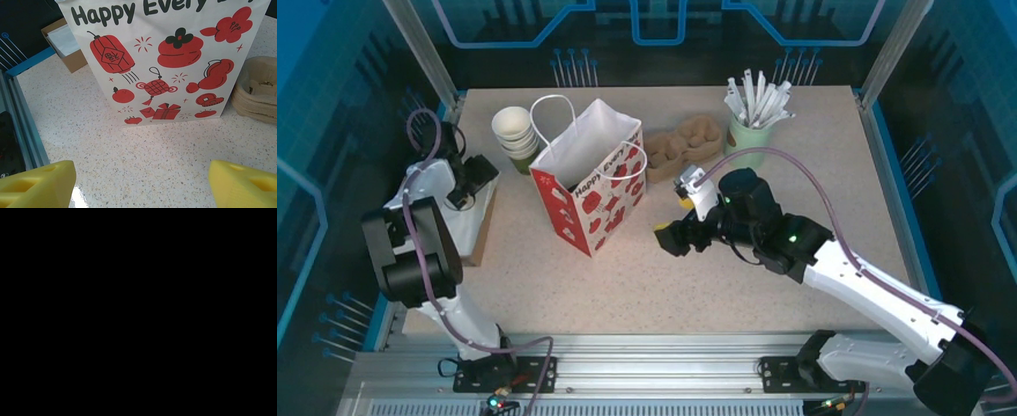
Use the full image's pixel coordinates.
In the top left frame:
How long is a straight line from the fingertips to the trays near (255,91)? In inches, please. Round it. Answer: About 12 inches straight-line.
